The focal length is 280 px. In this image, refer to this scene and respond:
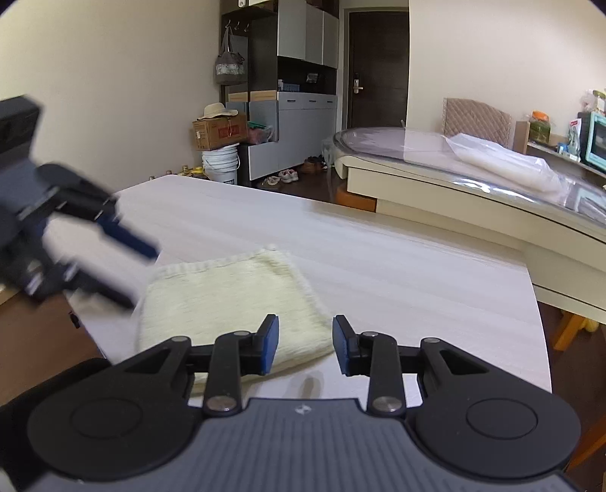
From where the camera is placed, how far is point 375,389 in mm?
63

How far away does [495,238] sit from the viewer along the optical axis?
1.122 feet

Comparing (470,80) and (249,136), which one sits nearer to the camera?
(470,80)

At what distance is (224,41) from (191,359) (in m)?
2.492

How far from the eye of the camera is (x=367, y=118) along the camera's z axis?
9.535ft

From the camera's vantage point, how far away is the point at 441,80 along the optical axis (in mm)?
1294

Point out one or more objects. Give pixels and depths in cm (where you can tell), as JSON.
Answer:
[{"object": "pale wood-grain table", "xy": [379, 246], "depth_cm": 33.6}, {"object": "plastic bag", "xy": [504, 163], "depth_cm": 32.4}, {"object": "glass-topped table", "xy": [492, 189]}, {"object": "cream towel", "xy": [227, 299], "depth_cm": 23.5}]

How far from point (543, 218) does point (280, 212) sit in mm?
387

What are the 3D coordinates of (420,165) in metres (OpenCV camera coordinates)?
(0.157, -0.125, 0.352)

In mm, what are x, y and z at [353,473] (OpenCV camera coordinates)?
(8, 35, 36)

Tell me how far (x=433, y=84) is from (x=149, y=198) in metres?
1.642

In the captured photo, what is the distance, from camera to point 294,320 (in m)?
0.205

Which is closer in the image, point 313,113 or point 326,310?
point 326,310

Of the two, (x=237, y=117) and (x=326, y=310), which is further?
(x=237, y=117)

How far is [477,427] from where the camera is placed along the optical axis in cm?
4.2

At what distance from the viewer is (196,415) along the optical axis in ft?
0.160

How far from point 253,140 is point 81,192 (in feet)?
6.994

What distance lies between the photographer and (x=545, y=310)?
0.323m
